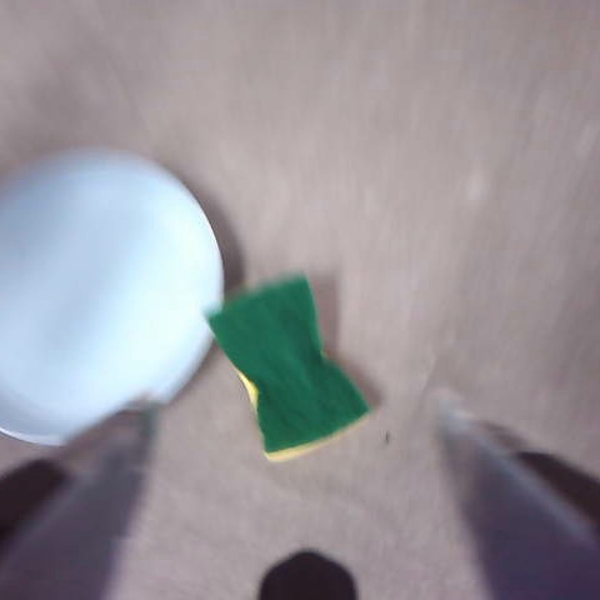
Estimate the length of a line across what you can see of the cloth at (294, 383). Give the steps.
Actual span ≈ 9.7 cm
Edge pixels: (249, 291), (323, 441)
Apparent span = √((323 - 249)² + (441 - 291)²) = 167 px
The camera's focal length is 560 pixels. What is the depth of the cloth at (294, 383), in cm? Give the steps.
Distance from the camera = focal length × actual span / apparent span = 560 × 9.7 / 167 = 32.5 cm
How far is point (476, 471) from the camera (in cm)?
11.0
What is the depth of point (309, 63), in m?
0.447
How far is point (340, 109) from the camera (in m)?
0.431
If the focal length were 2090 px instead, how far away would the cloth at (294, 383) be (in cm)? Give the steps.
Distance from the camera = focal length × actual span / apparent span = 2090 × 9.7 / 167 = 121.4 cm
